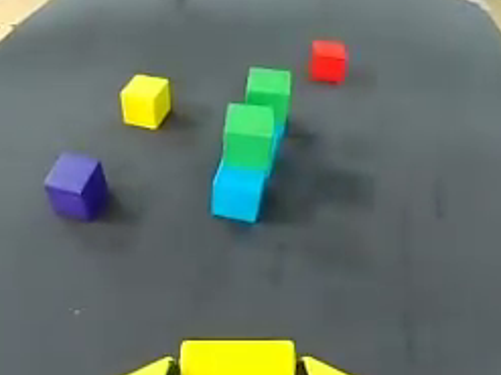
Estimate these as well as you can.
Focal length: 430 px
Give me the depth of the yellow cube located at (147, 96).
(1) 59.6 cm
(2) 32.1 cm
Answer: 2
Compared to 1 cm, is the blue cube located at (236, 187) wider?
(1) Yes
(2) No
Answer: 1
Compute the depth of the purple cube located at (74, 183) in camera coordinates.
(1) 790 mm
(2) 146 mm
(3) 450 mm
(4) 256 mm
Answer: 4
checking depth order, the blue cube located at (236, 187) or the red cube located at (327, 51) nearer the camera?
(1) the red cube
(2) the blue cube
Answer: 2
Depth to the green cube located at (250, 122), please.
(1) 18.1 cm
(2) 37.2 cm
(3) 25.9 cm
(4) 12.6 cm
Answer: 3
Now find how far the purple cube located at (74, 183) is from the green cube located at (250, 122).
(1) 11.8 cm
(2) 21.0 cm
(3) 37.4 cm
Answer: 1
